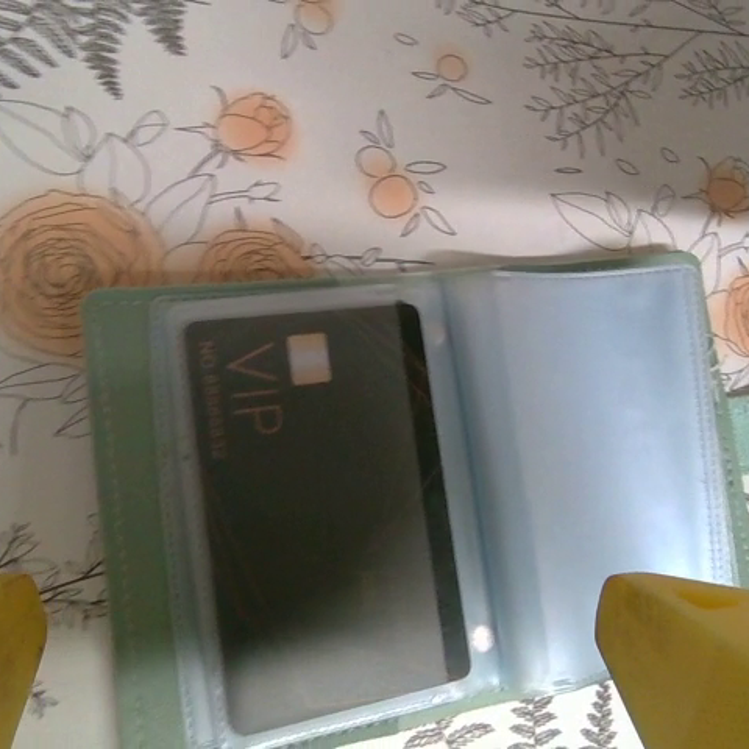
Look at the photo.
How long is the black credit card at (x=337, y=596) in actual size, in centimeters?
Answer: Looks like 8.5 cm.
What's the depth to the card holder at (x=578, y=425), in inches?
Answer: That's 5.8 in.
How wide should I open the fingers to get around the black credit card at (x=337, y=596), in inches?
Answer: Around 2.1 in, I'd say.
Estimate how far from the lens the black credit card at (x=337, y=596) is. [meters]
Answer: That's 0.129 m.
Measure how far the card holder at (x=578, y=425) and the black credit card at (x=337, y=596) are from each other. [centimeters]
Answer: About 7.1 cm apart.
